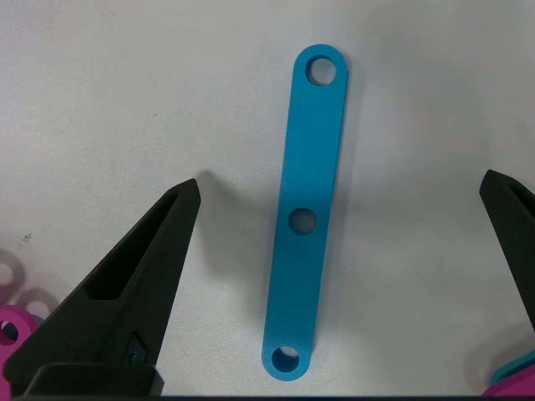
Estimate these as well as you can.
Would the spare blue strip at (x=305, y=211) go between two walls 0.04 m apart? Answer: Yes
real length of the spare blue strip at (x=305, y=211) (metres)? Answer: 0.118 m
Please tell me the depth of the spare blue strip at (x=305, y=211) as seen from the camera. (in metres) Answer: 0.130 m
